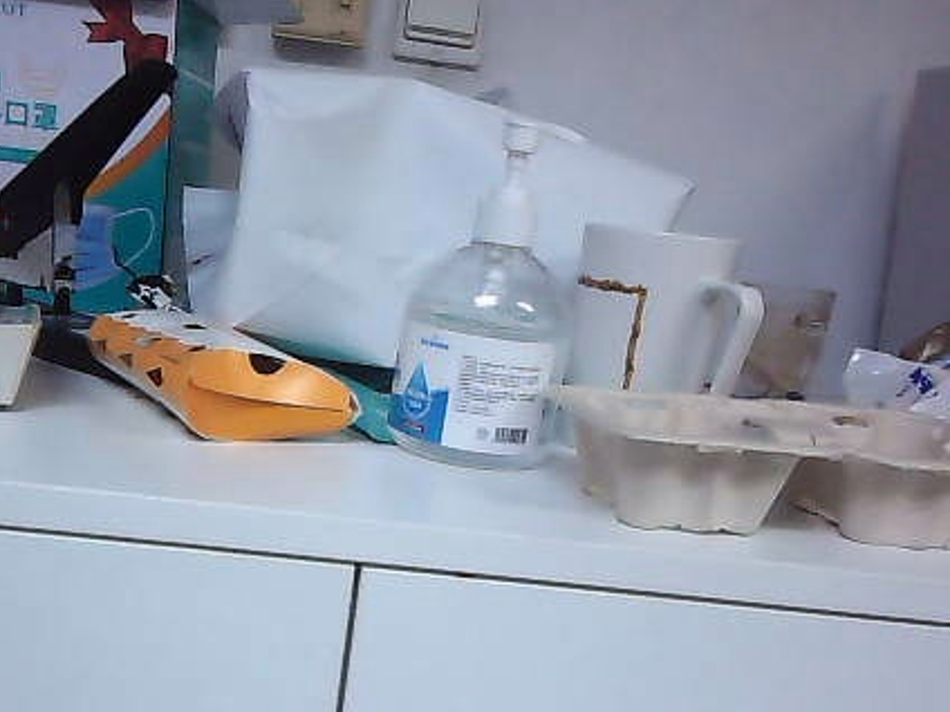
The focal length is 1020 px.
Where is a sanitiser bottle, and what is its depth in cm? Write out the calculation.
Location: (482, 343)
Edge pixels: (461, 464), (521, 129)
Size in pixels = √((521 − 461)² + (464 − 129)²) = 340 px
Actual size ≈ 16.5 cm
Depth = focal length × actual size ÷ size in pixels = 1020 × 16.5 ÷ 340 = 49.5 cm
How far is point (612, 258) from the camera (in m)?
0.545
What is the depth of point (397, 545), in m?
0.411
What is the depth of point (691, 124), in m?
1.011
